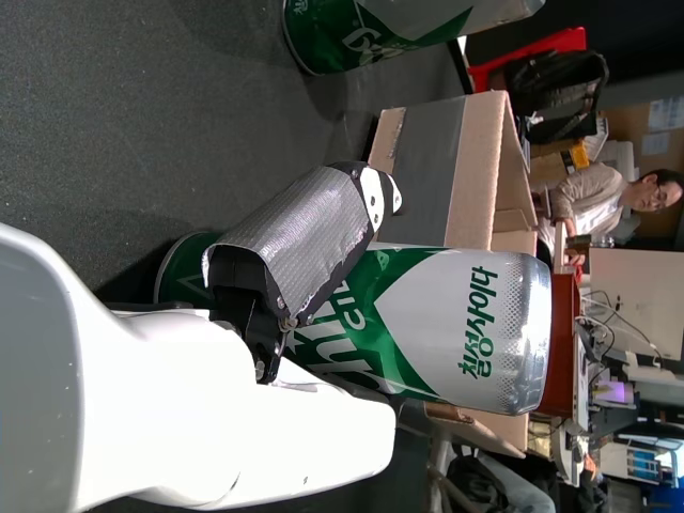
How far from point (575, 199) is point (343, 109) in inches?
82.29

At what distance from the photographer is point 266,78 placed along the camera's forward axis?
0.224 m

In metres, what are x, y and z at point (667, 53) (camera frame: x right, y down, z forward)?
(2.029, -1.283, 2.624)

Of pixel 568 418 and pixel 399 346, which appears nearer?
pixel 399 346

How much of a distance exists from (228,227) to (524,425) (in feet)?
0.965

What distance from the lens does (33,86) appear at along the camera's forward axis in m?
0.132

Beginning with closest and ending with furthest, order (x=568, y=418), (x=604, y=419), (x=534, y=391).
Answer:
(x=534, y=391)
(x=568, y=418)
(x=604, y=419)

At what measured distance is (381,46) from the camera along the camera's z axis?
8.93 inches

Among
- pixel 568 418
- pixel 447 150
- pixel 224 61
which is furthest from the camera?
pixel 568 418

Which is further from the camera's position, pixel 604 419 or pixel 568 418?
pixel 604 419

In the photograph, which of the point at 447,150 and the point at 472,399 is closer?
the point at 472,399

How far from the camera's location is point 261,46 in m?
0.220

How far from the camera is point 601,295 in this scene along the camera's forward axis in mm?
1705

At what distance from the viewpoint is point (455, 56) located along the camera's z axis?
50.0 cm

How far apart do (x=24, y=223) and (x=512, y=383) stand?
0.154 m

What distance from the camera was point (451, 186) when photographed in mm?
267

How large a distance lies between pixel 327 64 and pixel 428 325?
0.595 feet

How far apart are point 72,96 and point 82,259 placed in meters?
0.055

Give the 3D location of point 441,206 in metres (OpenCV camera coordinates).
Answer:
(0.061, -0.032, 0.262)

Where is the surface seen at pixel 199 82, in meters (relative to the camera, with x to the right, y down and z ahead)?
(-0.065, -0.078, 0.186)

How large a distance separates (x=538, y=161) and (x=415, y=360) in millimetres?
3571

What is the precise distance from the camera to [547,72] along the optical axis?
5.219 ft

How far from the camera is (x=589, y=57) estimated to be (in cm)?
151.2
